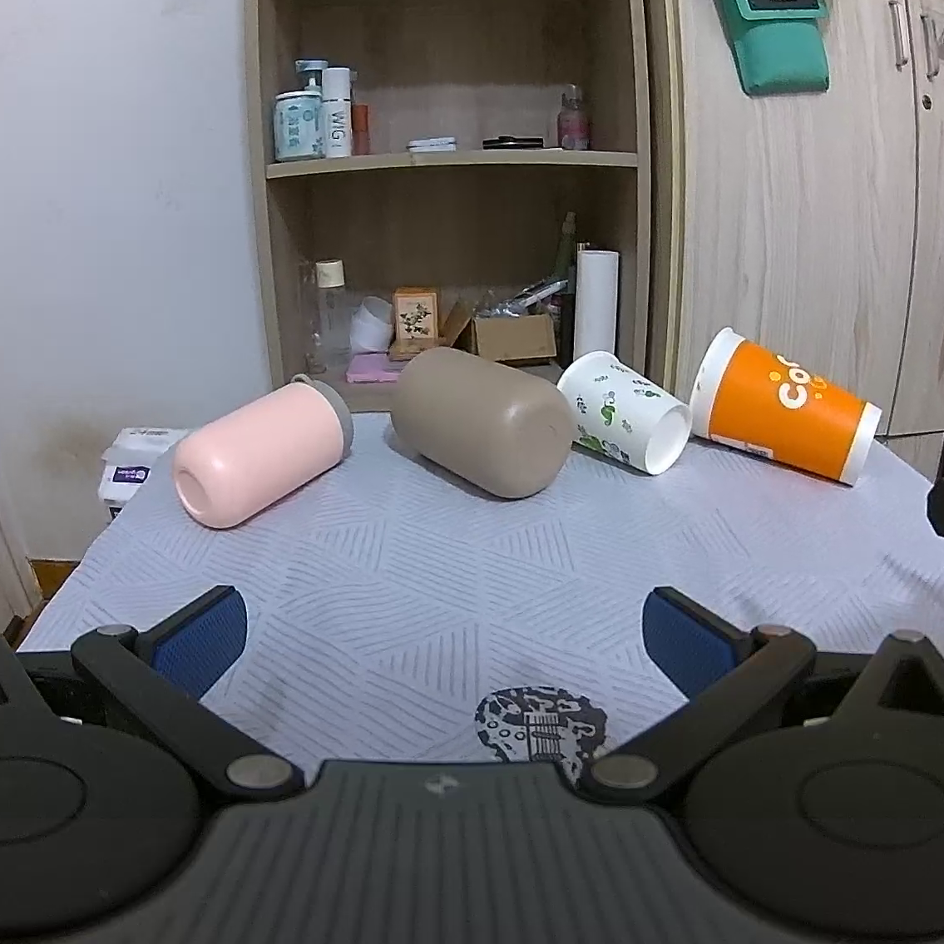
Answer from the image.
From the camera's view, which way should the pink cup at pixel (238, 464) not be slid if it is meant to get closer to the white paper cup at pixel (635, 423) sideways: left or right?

left

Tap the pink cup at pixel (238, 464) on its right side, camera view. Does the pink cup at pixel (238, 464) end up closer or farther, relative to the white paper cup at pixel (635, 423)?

farther

